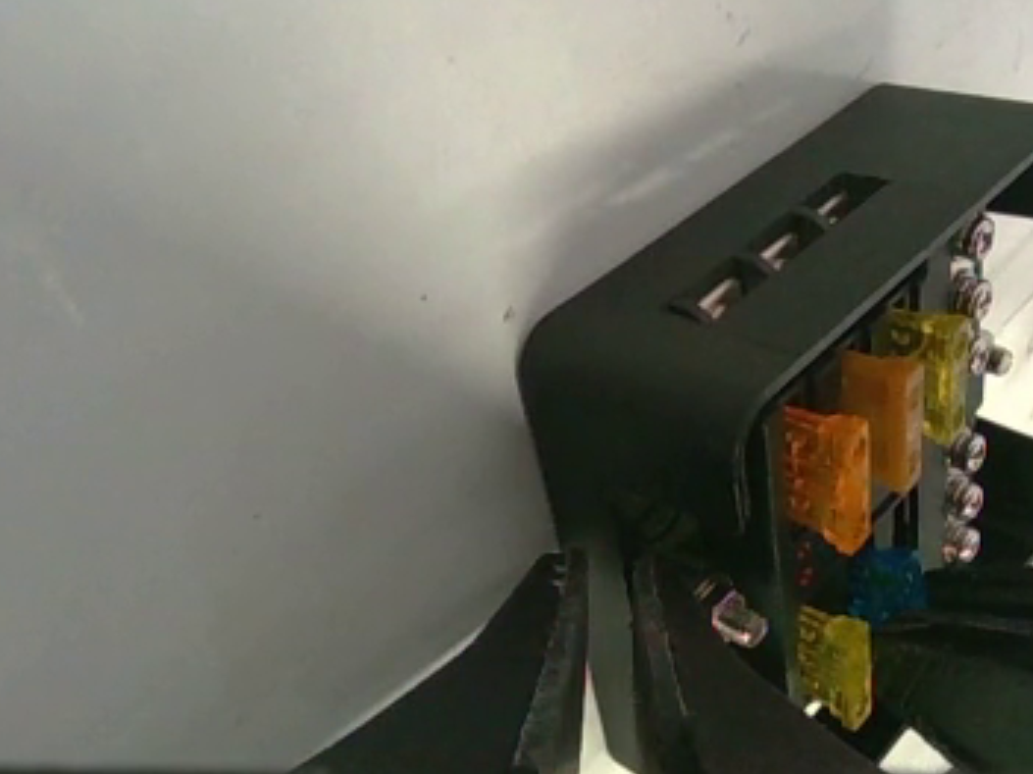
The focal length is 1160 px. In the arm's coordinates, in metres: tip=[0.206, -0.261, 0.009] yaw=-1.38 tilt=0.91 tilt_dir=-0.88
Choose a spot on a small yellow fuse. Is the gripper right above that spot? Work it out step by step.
Small yellow fuse: at (831, 643)
Where the gripper would land: (557, 564)
Gap right in the image: about 0.025 m
Gap up in the image: about -0.014 m
Image right, in the arm's axes = (cos(yaw), sin(yaw)) = (cos(-1.38), sin(-1.38)) = (0.190, -0.982)
Image up, in the arm's axes = (-sin(yaw), cos(yaw)) = (0.982, 0.190)
Move = gap right * image right + gap up * image up = 0.025 * (0.190, -0.982) + (-0.014) * (0.982, 0.190) = (-0.009, -0.027) m
New position = tip + move = (0.206, -0.261) + (-0.009, -0.027) = (0.197, -0.288) m
Length of the move = sqrt((-0.009)^2 + (-0.027)^2) = 0.028 m
Lined up (within 0.02 m)? 0.028 >= 0.02, so no
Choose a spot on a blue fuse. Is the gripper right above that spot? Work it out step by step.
Blue fuse: at (884, 575)
Where the gripper would land: (557, 564)
Gap right in the image: about 0.039 m
Gap up in the image: about -0.010 m
Image right, in the arm's axes = (cos(yaw), sin(yaw)) = (cos(-1.38), sin(-1.38)) = (0.190, -0.982)
Image up, in the arm's axes = (-sin(yaw), cos(yaw)) = (0.982, 0.190)
Move = gap right * image right + gap up * image up = 0.039 * (0.190, -0.982) + (-0.010) * (0.982, 0.190) = (-0.002, -0.040) m
New position = tip + move = (0.206, -0.261) + (-0.002, -0.040) = (0.204, -0.301) m
Length of the move = sqrt((-0.002)^2 + (-0.040)^2) = 0.040 m
Lined up (within 0.02 m)? 0.040 >= 0.02, so no
